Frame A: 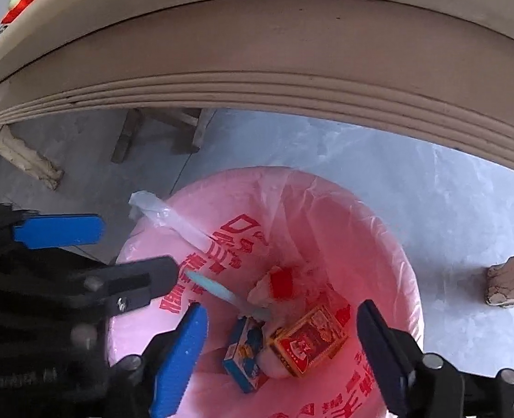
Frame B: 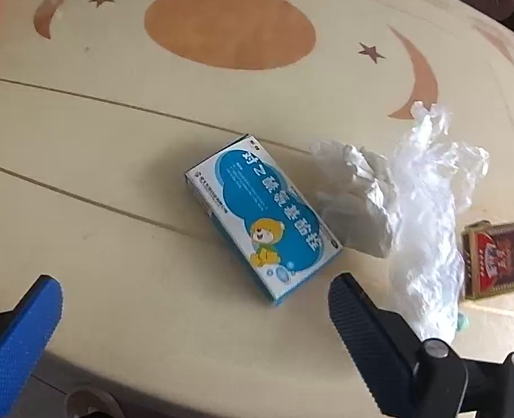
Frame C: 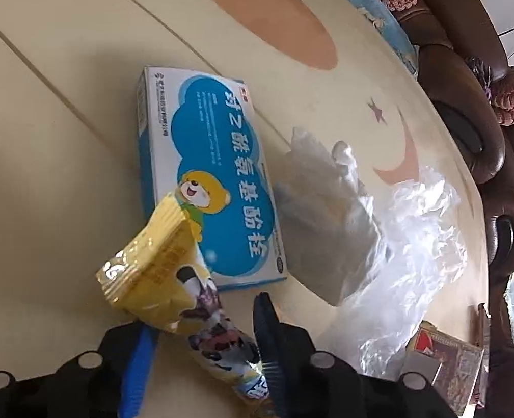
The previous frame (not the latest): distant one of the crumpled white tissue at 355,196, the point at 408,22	the point at 408,22
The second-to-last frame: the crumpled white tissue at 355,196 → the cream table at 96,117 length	0.228m
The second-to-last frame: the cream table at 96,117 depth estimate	0.278m
